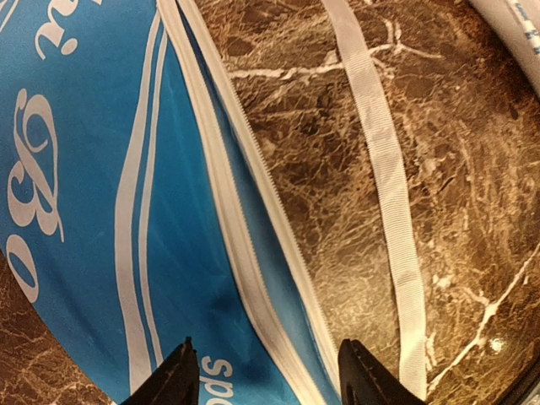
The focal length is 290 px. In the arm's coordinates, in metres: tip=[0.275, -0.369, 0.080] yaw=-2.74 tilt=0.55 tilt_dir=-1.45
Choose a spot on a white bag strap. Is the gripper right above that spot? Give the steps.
White bag strap: pixel (372, 105)
Where the gripper would land: (251, 313)
Gap right in the picture: about 0.079 m
Gap up in the picture: about 0.122 m
Picture right, in the arm's axes = (cos(yaw), sin(yaw)) = (cos(-2.74), sin(-2.74)) = (-0.920, -0.391)
Picture up, in the arm's axes = (-sin(yaw), cos(yaw)) = (0.391, -0.920)
Move = gap right * picture right + gap up * picture up = 0.079 * (-0.920, -0.391) + 0.122 * (0.391, -0.920) = (-0.025, -0.143) m
New position = tip + move = (0.275, -0.369) + (-0.025, -0.143) = (0.250, -0.512) m
Distance to move = sqrt((-0.025)^2 + (-0.143)^2) = 0.145 m
Lined up (within 0.02 m)? 0.145 >= 0.02, so no
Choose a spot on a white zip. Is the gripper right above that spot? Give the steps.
White zip: pixel (246, 270)
Where the gripper would land: (251, 313)
Gap right in the picture: about -0.002 m
Gap up in the picture: about 0.025 m
Picture right, in the arm's axes = (cos(yaw), sin(yaw)) = (cos(-2.74), sin(-2.74)) = (-0.920, -0.391)
Picture up, in the arm's axes = (-sin(yaw), cos(yaw)) = (0.391, -0.920)
Move = gap right * picture right + gap up * picture up = -0.002 * (-0.920, -0.391) + 0.025 * (0.391, -0.920) = (0.012, -0.022) m
New position = tip + move = (0.275, -0.369) + (0.012, -0.022) = (0.287, -0.391) m
Distance to move = sqrt(0.012^2 + (-0.022)^2) = 0.025 m
Lined up (within 0.02 m)? 0.025 >= 0.02, so no
